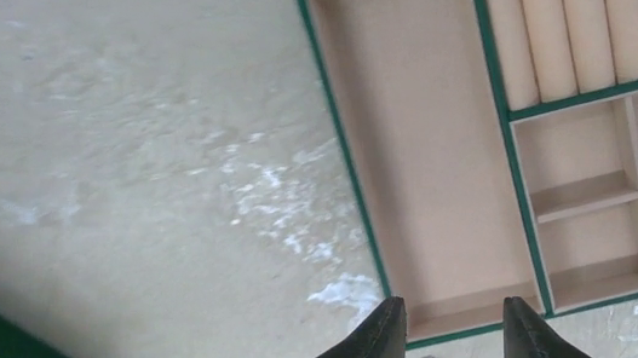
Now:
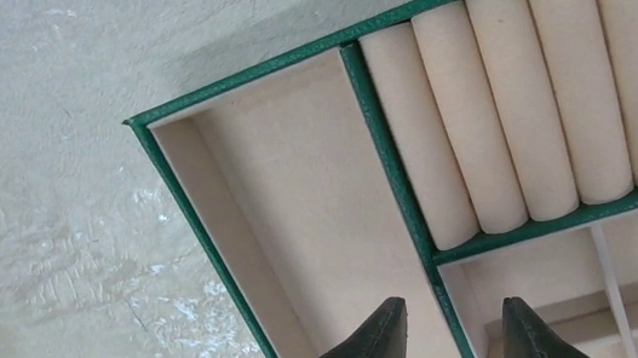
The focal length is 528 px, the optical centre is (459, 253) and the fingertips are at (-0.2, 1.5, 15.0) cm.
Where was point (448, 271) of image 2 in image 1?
[517, 127]
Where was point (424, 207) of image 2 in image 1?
[505, 75]
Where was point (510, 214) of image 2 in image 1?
[565, 87]
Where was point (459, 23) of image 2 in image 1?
out of view
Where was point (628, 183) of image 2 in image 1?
out of view
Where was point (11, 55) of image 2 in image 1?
out of view
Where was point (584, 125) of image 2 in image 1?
[623, 21]
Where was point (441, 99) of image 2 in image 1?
out of view
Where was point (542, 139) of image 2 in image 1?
[594, 30]
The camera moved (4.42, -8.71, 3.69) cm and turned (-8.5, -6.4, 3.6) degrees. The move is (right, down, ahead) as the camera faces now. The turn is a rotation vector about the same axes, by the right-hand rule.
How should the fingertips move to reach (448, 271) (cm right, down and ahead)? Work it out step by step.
In image 1: (517, 127)
Lens distortion: small
Without the rotation = (517, 127) rotated by (8.5, 6.4, -3.6) degrees = (571, 32)
Disparity in y = 32 − 271 = -239 px
Pixels from centre = 32 − 253 = -221 px
Depth = (focal length × move down − pixels from centre × move ahead) / disparity = (528 × (-8.71) − (-221) × 3.69) / (-239) = (-4598.88 − (-815.49)) / (-239) = -3783.39 / (-239) = 15.8 cm
Right of the camera = (x − centre x) × depth / focal length = (448 − 459) × 15.8 / 528 = -0.3 cm
Down from the camera = (y − centre y) × depth / focal length = (271 − 253) × 15.8 / 528 = 0.5 cm
From the fingertips = (right, down, depth) − fingertips = (-0.3, 0.5, 15.8) − (-0.2, 1.5, 15.0) = (-0.1, -1.0, 0.8) cm
Between the fingers? maybe
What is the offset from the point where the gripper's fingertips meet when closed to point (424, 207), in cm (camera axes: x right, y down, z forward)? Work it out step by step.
In image 1: (505, 75)
Lens distortion: small
Without the rotation = (505, 75) rotated by (8.5, 6.4, -3.6) degrees = (556, -26)
Disparity in y = -26 − 207 = -233 px
Pixels from centre = -26 − 253 = -279 px
Depth = (focal length × move down − pixels from centre × move ahead) / disparity = (528 × (-8.71) − (-279) × 3.69) / (-233) = (-4598.88 − (-1029.51)) / (-233) = -3569.37 / (-233) = 15.3 cm
Right of the camera = (x − centre x) × depth / focal length = (424 − 459) × 15.3 / 528 = -1.0 cm
Down from the camera = (y − centre y) × depth / focal length = (207 − 253) × 15.3 / 528 = -1.3 cm
From the fingertips = (right, down, depth) − fingertips = (-1.0, -1.3, 15.3) − (-0.2, 1.5, 15.0) = (-0.8, -2.8, 0.3) cm
Between the fingers? no
